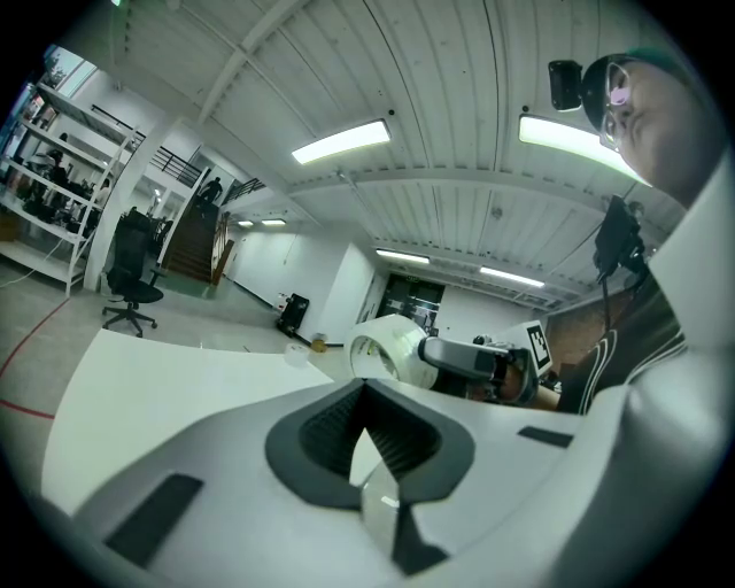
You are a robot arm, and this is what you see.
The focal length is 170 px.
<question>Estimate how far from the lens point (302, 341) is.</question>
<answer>10.5 ft</answer>
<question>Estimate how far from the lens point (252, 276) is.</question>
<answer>14.3 ft</answer>
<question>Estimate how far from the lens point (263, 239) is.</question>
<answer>14.9 ft</answer>
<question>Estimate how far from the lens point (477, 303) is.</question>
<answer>12.4 ft</answer>
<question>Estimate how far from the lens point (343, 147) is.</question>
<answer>4.2 ft</answer>
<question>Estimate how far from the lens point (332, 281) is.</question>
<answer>10.6 ft</answer>
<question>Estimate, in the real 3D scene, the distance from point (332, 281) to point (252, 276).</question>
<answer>9.2 ft</answer>
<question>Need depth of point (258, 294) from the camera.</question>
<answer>13.3 ft</answer>
